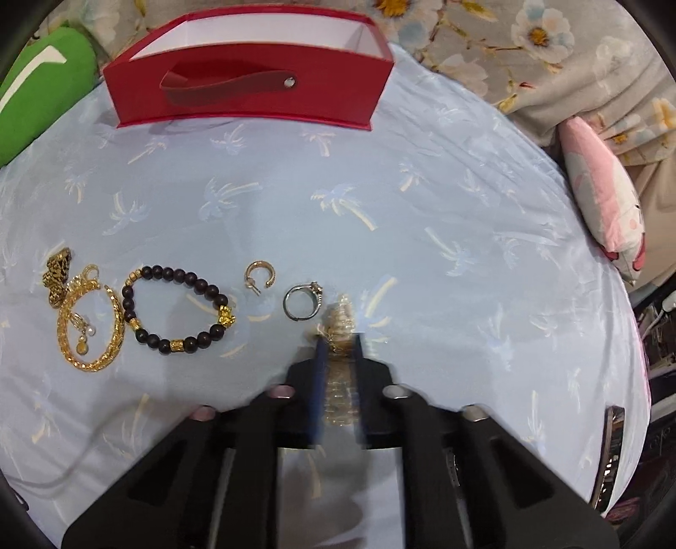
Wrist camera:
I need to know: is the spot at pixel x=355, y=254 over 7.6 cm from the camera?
yes
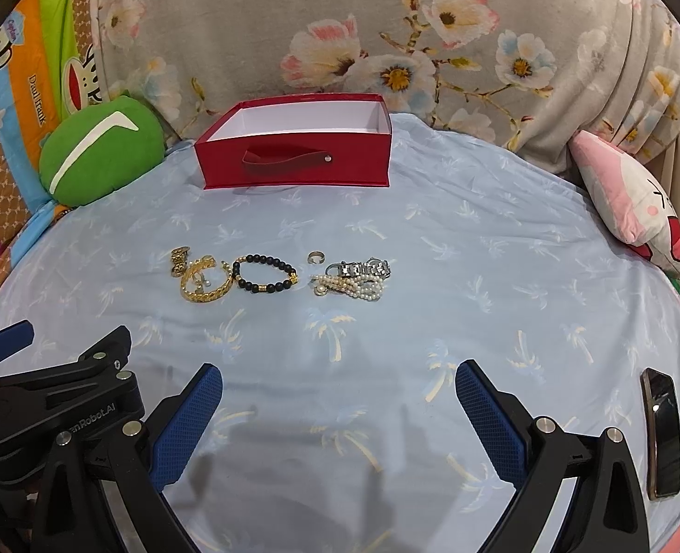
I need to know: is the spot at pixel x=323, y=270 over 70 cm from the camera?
no
